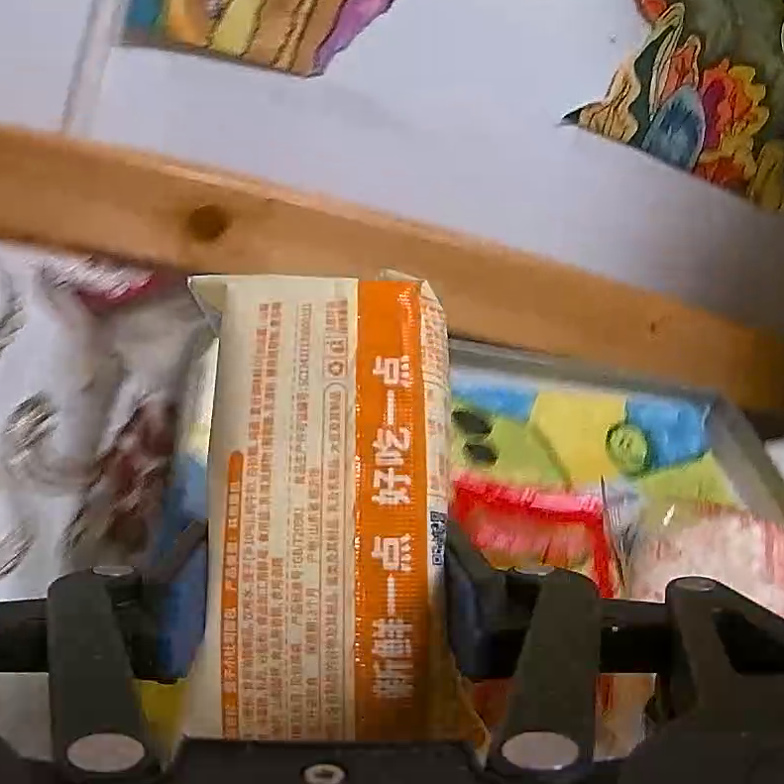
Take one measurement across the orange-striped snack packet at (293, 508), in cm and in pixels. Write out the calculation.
True size ≈ 4.3 cm
Opposite edges: (208, 507), (446, 511)
Apparent size = √((446 - 208)² + (511 - 507)²) = 238 px
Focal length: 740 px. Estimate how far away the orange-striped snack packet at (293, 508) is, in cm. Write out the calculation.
Distance = focal length × true size / apparent size = 740 × 4.3 / 238 = 13.4 cm
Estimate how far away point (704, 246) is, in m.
0.510
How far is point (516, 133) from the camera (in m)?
0.464
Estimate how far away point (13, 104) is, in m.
0.416
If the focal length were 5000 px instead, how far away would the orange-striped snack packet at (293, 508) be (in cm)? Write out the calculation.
Distance = focal length × true size / apparent size = 5000 × 4.3 / 238 = 90.3 cm
